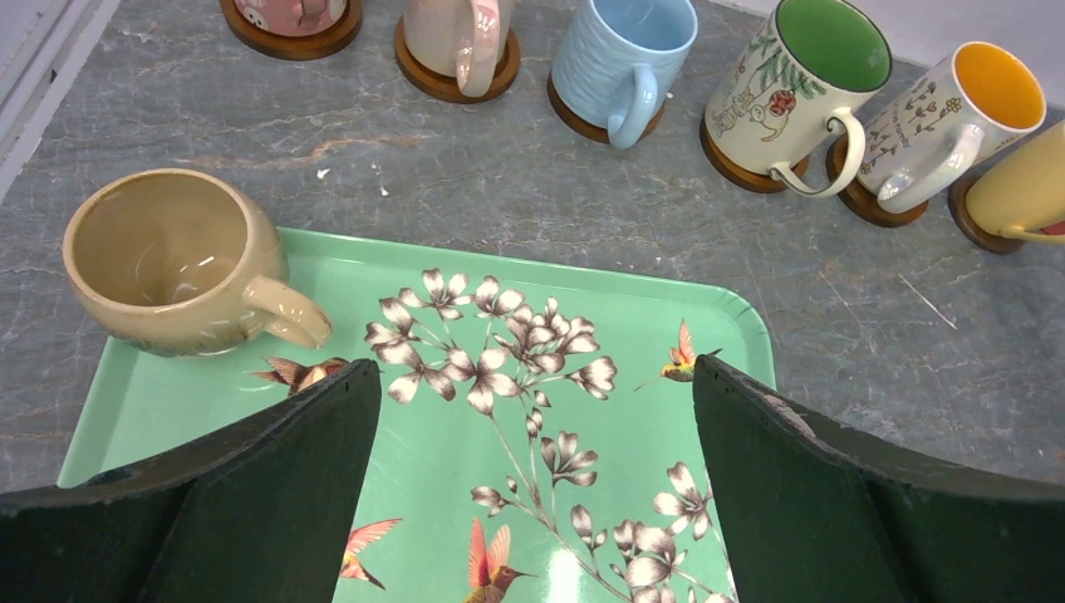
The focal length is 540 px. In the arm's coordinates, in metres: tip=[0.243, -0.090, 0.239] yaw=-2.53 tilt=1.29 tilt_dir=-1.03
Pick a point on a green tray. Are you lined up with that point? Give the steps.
Green tray: at (445, 470)
Spot straight below the gripper: (458, 465)
Error right in the picture: about -0.008 m
Error up in the picture: about -0.003 m
Picture right, in the arm's axes = (cos(yaw), sin(yaw)) = (cos(-2.53), sin(-2.53)) = (-0.819, -0.574)
Picture up, in the arm's axes = (-sin(yaw), cos(yaw)) = (0.574, -0.819)
Move = error right * picture right + error up * picture up = -0.008 * (-0.819, -0.574) + (-0.003) * (0.574, -0.819) = (0.005, 0.007) m
Goal = tip + move = (0.243, -0.090) + (0.005, 0.007) = (0.248, -0.083) m
Length of the move = sqrt(0.005^2 + 0.007^2) = 0.009 m
Lined up (within 0.02 m)? 0.009 < 0.02, so yes
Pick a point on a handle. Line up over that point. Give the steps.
Handle: at (300, 325)
Spot straight below the gripper: (458, 465)
Error right in the picture: about -0.096 m
Error up in the picture: about 0.066 m
Picture right, in the arm's axes = (cos(yaw), sin(yaw)) = (cos(-2.53), sin(-2.53)) = (-0.819, -0.574)
Picture up, in the arm's axes = (-sin(yaw), cos(yaw)) = (0.574, -0.819)
Move = error right * picture right + error up * picture up = -0.096 * (-0.819, -0.574) + 0.066 * (0.574, -0.819) = (0.117, 0.001) m
Goal = tip + move = (0.243, -0.090) + (0.117, 0.001) = (0.360, -0.089) m
Length of the move = sqrt(0.117^2 + 0.001^2) = 0.117 m
Lined up to begin with (within 0.02 m)? 0.117 >= 0.02, so no
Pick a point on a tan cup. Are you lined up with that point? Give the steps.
Tan cup: at (175, 263)
Spot straight below the gripper: (458, 465)
Error right in the picture: about -0.184 m
Error up in the picture: about 0.117 m
Picture right, in the arm's axes = (cos(yaw), sin(yaw)) = (cos(-2.53), sin(-2.53)) = (-0.819, -0.574)
Picture up, in the arm's axes = (-sin(yaw), cos(yaw)) = (0.574, -0.819)
Move = error right * picture right + error up * picture up = -0.184 * (-0.819, -0.574) + 0.117 * (0.574, -0.819) = (0.218, 0.010) m
Goal = tip + move = (0.243, -0.090) + (0.218, 0.010) = (0.461, -0.080) m
Length of the move = sqrt(0.218^2 + 0.010^2) = 0.218 m
Lined up (within 0.02 m)? 0.218 >= 0.02, so no
